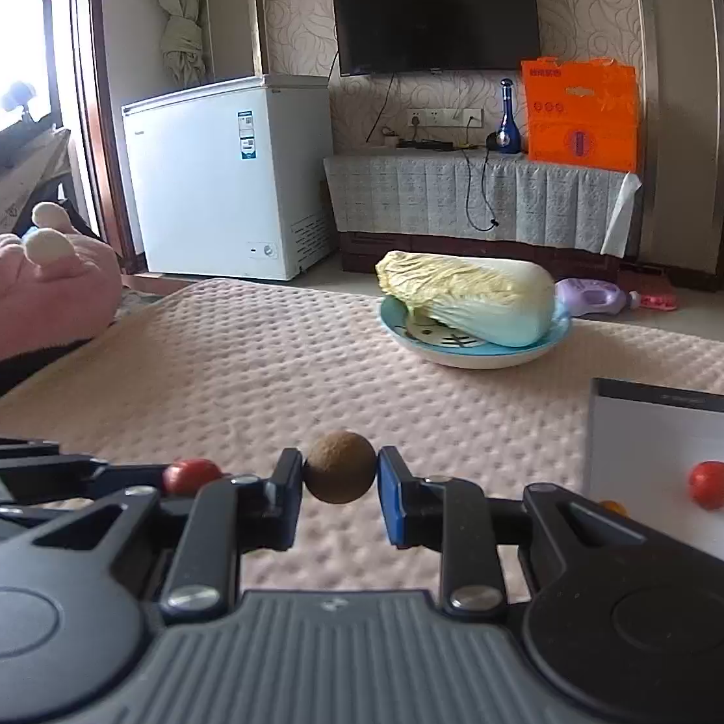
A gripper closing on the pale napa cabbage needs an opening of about 7 cm.
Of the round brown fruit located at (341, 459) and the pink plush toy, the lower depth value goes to the round brown fruit.
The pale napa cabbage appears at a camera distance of 44 cm.
